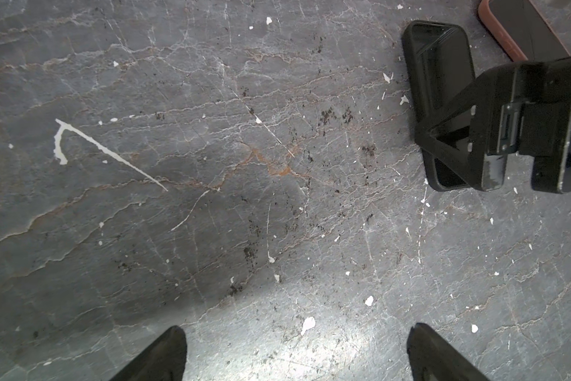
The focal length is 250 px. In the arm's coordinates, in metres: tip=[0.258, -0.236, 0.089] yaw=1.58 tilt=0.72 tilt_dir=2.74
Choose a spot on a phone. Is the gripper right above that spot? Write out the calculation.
Phone: pixel (509, 15)
Spot straight below the gripper: (261, 304)
Error right in the image ≈ 0.275 m
Error up in the image ≈ 0.276 m
Image right, in the arm's axes = (cos(yaw), sin(yaw)) = (cos(1.58), sin(1.58)) = (-0.009, 1.000)
Image up, in the arm's axes = (-sin(yaw), cos(yaw)) = (-1.000, -0.009)
Move = error right × image right + error up × image up = 0.275 × (-0.009, 1.000) + 0.276 × (-1.000, -0.009) = (-0.278, 0.273) m
Goal = tip + move = (0.258, -0.236) + (-0.278, 0.273) = (-0.020, 0.037) m
Length of the move = √((-0.278)² + 0.273²) = 0.390 m
Lined up (within 0.02 m)? 0.390 ≥ 0.02, so no
